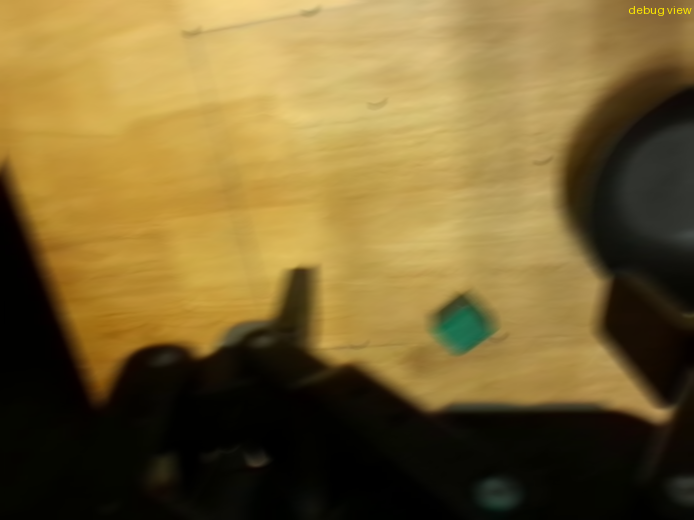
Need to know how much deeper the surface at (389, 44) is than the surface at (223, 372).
0.363 m
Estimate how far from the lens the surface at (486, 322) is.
0.538 m
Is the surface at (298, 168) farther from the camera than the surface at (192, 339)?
no
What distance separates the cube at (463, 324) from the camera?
0.541 m
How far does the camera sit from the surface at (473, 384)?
0.587 m
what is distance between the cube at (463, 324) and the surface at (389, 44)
0.280 m
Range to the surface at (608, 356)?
0.544 m
